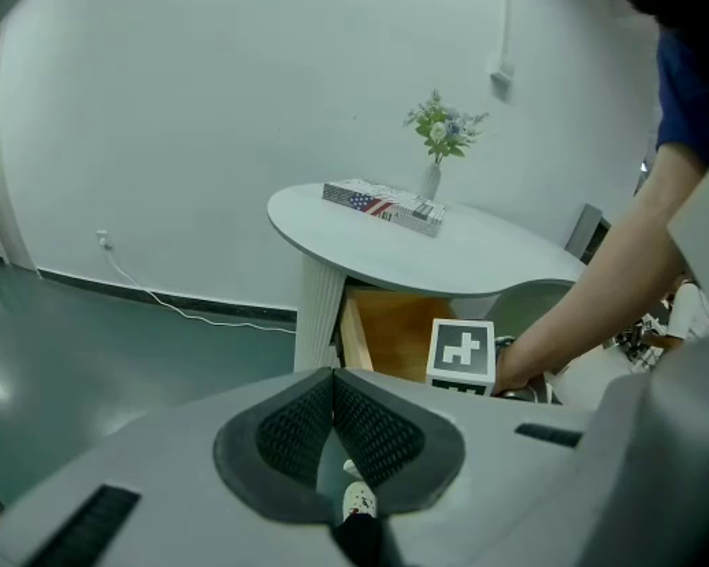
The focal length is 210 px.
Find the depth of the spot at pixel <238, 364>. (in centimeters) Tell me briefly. The depth is 79.1cm.
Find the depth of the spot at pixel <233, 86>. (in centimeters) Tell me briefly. The depth is 41.9cm.
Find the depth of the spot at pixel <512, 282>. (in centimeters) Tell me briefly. The depth is 29.1cm.
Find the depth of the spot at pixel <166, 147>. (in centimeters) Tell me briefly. The depth is 46.5cm.
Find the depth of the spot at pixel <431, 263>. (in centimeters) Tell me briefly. The depth is 27.9cm.
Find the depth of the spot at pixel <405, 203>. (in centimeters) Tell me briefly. The depth is 39.2cm.
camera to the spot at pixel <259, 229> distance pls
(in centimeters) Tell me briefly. Depth: 72.9cm.
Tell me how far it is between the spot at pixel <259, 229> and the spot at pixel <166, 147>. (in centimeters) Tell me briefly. Roughly 48.2cm in a straight line.
